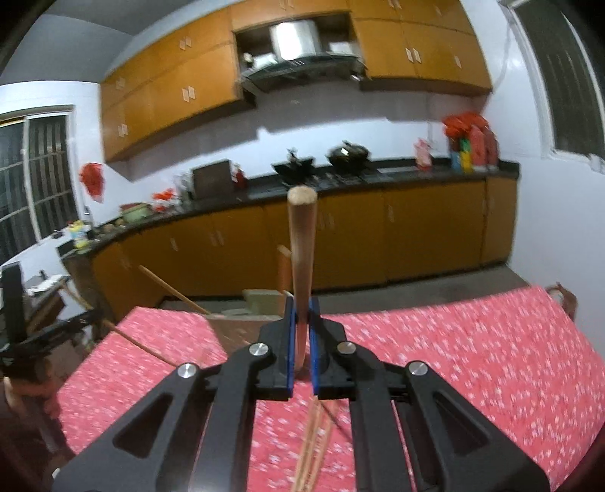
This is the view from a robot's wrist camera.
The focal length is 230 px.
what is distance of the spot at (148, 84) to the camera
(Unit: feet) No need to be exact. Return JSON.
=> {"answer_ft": 4}
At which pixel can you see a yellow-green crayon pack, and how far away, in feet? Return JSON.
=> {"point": null, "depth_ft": null}
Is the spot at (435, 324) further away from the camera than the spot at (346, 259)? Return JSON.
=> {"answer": false}
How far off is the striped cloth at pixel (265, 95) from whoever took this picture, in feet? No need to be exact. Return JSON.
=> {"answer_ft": null}
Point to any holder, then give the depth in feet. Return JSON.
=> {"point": [234, 332], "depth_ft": 1}
